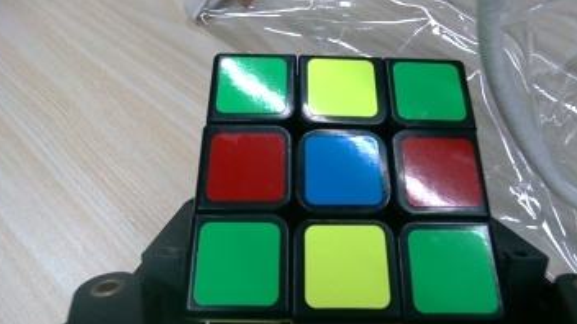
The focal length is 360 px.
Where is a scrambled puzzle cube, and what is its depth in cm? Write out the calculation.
Position in the image: (343, 185)
Opposite edges: (197, 188), (484, 193)
Apparent size = √((484 − 197)² + (193 − 188)²) = 287 px
Physical size ≈ 5.2 cm
Distance = focal length × physical size ÷ apparent size = 360 × 5.2 ÷ 287 = 6.5 cm
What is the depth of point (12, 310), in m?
0.14
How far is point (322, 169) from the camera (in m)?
0.07
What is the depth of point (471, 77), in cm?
18.0
